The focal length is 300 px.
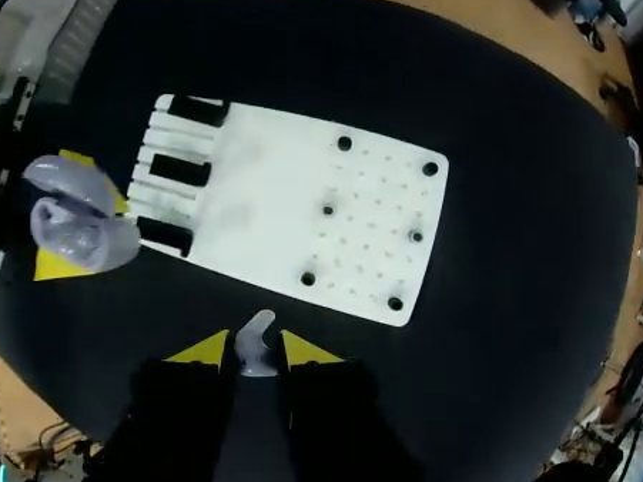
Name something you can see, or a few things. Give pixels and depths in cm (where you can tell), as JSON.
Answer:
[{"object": "small pale earbud", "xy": [254, 337]}, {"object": "case", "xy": [79, 220], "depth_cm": 8.8}]

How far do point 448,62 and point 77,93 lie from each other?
1.494 feet

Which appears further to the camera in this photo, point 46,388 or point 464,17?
point 46,388

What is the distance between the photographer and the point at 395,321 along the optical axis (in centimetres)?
26.2

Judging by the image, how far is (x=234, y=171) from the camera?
25.9 cm

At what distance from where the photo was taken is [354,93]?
26.1 cm

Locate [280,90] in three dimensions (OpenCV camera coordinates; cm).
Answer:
(-3.5, -14.4, 26.2)

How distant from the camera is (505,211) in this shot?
26.4cm

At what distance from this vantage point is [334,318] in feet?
0.875

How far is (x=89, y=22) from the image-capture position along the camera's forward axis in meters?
0.232

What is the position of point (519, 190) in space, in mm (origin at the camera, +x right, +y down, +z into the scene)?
(210, -48, 263)

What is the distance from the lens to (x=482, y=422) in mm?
270

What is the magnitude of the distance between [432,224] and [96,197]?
25.2cm

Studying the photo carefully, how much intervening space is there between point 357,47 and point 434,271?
0.230 m

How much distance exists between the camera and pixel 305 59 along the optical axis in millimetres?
261

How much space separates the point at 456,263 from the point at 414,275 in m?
0.047
